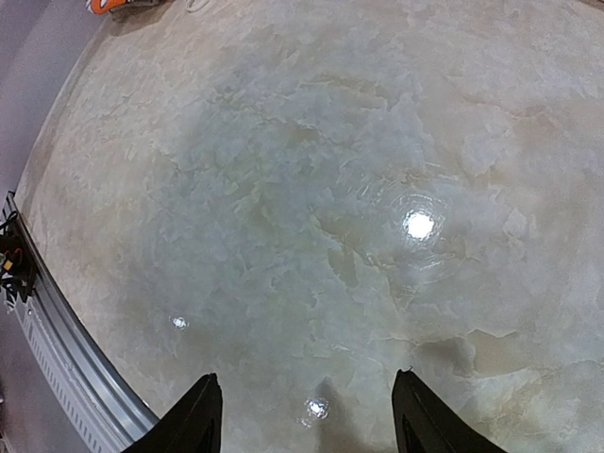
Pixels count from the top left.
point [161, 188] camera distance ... 28 centimeters
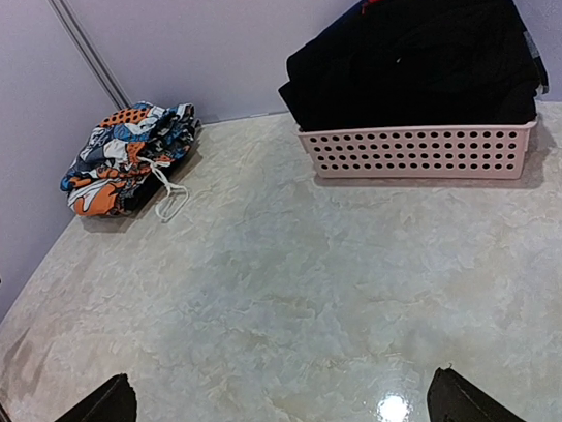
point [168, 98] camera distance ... 80 centimeters
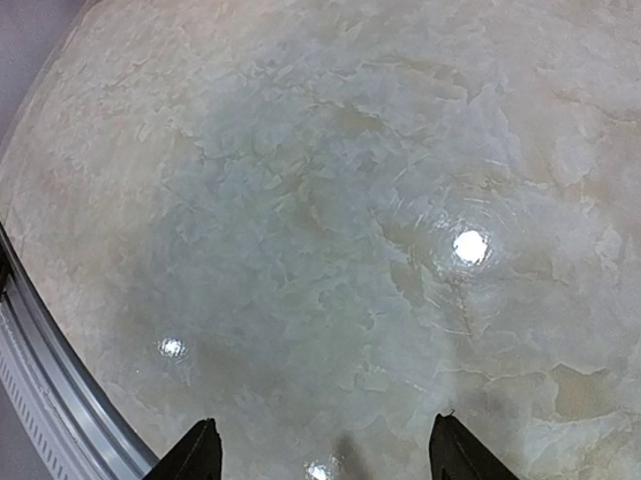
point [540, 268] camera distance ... 18 centimeters
